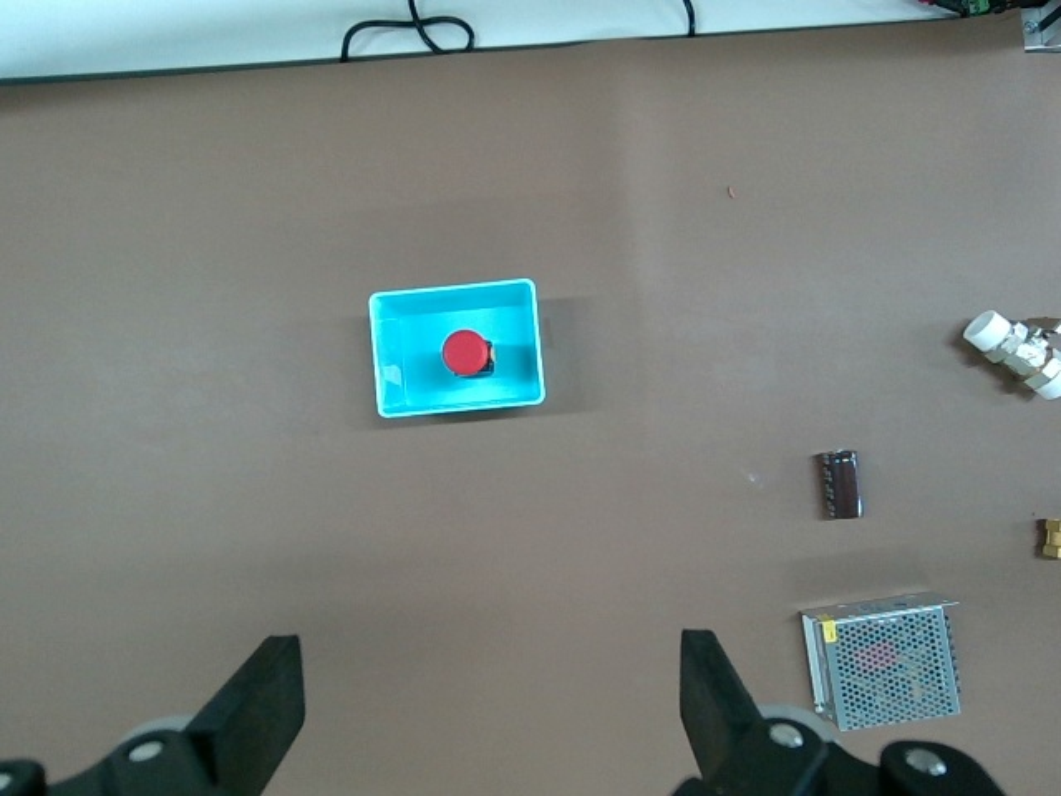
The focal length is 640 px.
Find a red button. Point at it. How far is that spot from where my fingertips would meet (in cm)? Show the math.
Where the fingertips would meet: at (495, 648), depth ~ 16.4 cm
Red button: at (466, 349), depth ~ 53.9 cm
Ahead = object depth - fingertip depth = 53.9 - 16.4 = 37.5 cm
Right of the fingertips ~ -4.7 cm
Down from the fingertips ~ -10.9 cm
Distance = sqrt(ahead**2 + right**2 + down**2) = sqrt(37.5**2 + (-4.7)**2 + (-10.9)**2) = 39.3 cm
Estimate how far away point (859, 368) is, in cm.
61.0
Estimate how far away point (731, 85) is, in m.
0.62
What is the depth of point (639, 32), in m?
0.63
